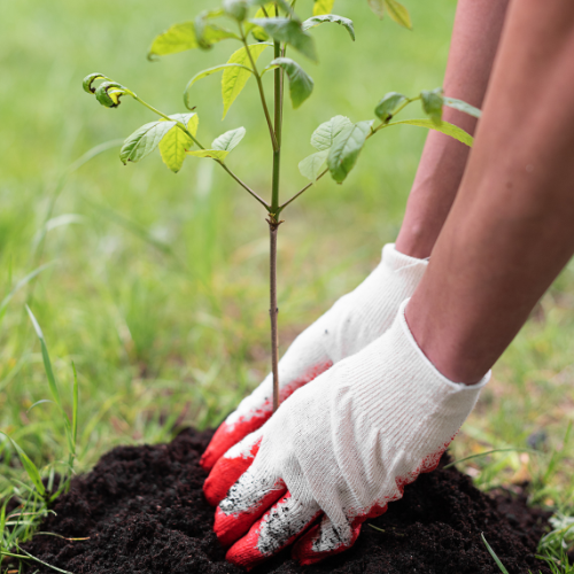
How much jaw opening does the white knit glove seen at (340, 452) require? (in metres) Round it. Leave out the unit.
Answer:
0.09
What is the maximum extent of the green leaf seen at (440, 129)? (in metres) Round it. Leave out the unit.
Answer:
0.05
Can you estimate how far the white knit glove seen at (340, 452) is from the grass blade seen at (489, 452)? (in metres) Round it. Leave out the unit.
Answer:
0.14
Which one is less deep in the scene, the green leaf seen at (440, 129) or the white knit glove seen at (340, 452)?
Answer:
green leaf
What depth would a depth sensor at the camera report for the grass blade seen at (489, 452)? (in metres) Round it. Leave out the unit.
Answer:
0.55
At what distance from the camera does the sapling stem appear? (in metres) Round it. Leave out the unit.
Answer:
0.47
